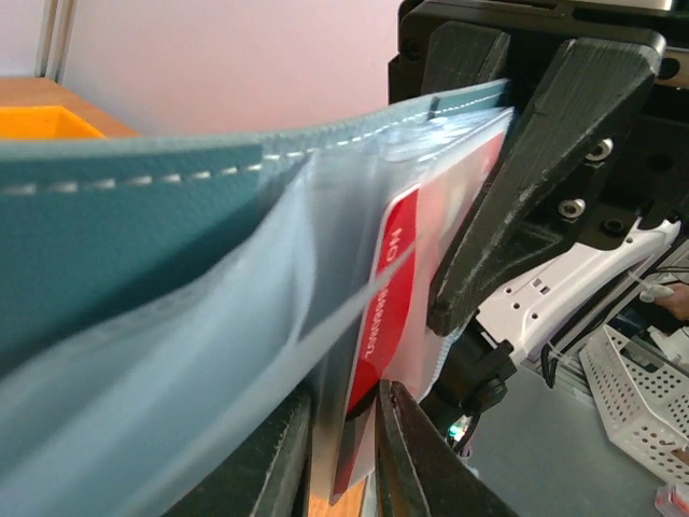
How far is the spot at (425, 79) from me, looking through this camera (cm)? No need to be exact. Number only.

12

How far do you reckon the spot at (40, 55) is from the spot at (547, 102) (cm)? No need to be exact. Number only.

87

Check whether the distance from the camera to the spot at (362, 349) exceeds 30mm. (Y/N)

Y

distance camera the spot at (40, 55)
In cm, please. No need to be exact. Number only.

70

